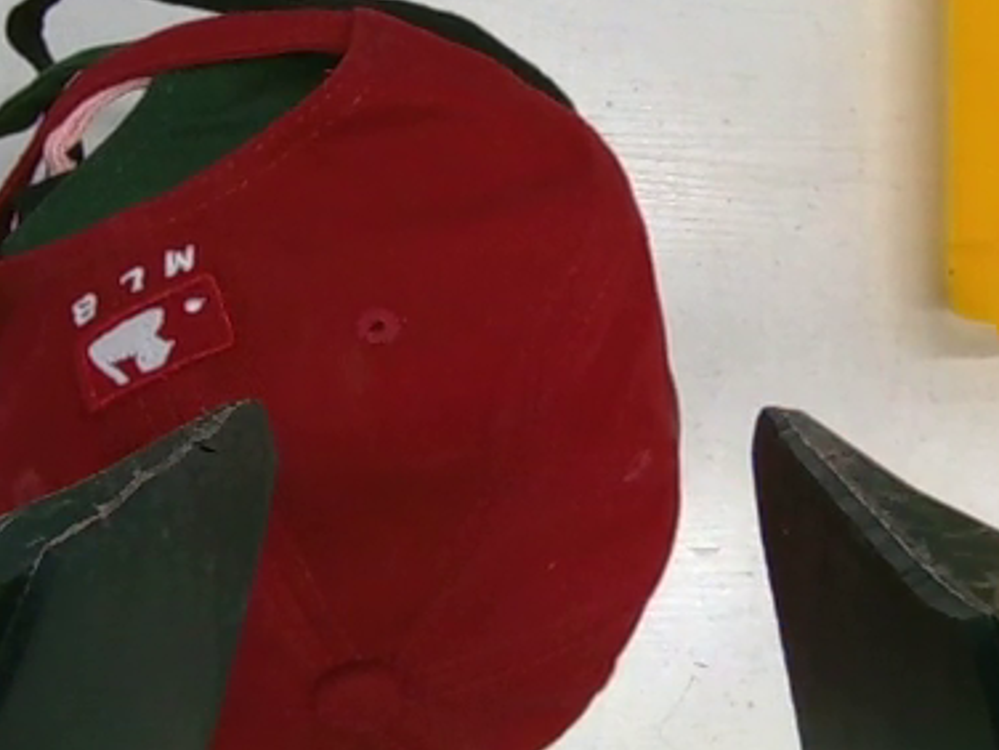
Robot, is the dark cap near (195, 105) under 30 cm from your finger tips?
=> yes
